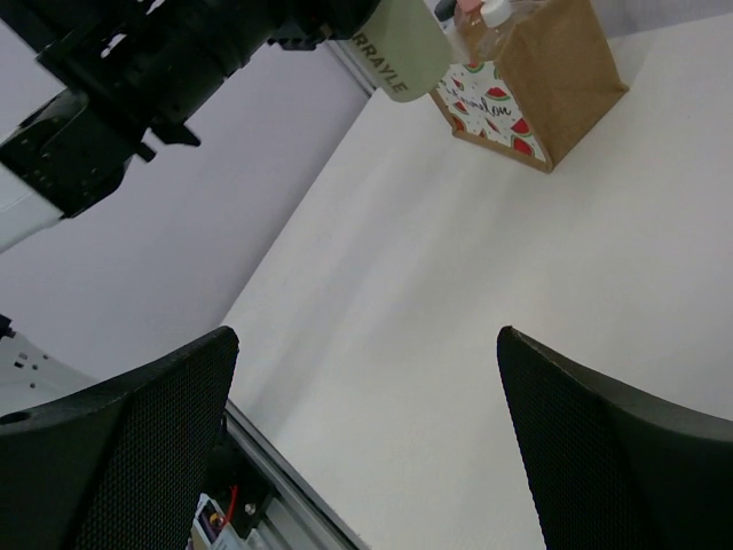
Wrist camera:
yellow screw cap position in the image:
No yellow screw cap visible.
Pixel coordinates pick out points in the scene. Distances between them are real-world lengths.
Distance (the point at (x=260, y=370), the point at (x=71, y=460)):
670 mm.
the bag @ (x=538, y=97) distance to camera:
499 mm.
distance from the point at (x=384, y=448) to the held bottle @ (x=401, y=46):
394 mm.
